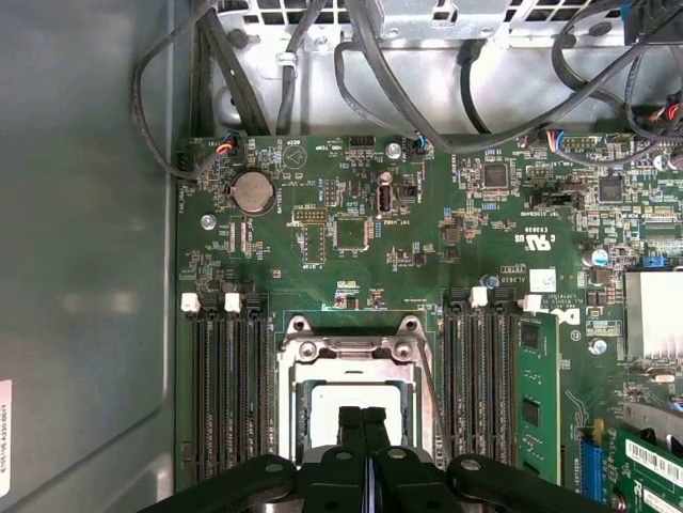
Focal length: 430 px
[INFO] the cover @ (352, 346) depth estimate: 20.5 cm.
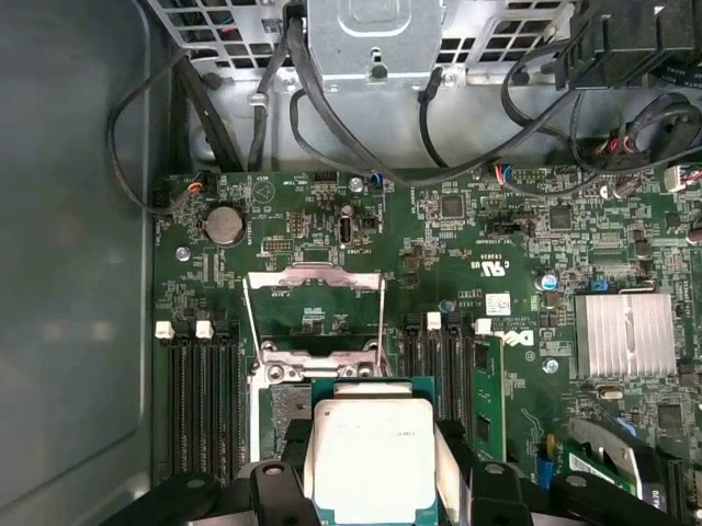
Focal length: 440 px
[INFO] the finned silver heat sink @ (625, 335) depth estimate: 21.9 cm.
